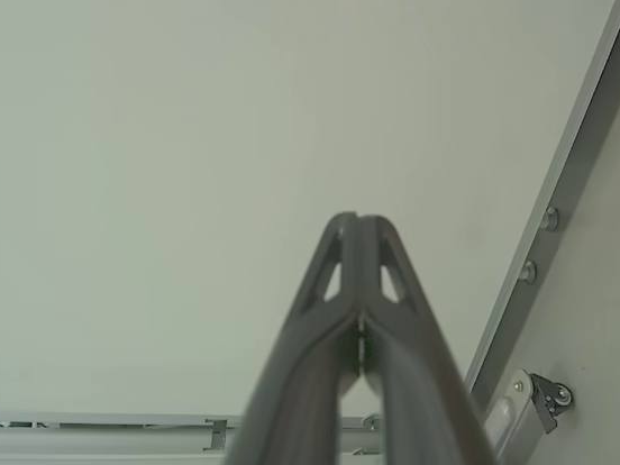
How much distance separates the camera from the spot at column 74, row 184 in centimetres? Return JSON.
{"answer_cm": 67.6}

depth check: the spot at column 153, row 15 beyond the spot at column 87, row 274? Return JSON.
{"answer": false}

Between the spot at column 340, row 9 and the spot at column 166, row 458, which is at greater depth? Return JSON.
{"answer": "spot at column 166, row 458"}

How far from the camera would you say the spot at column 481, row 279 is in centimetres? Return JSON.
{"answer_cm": 80.8}

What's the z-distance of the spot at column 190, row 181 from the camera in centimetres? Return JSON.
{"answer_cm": 68.6}

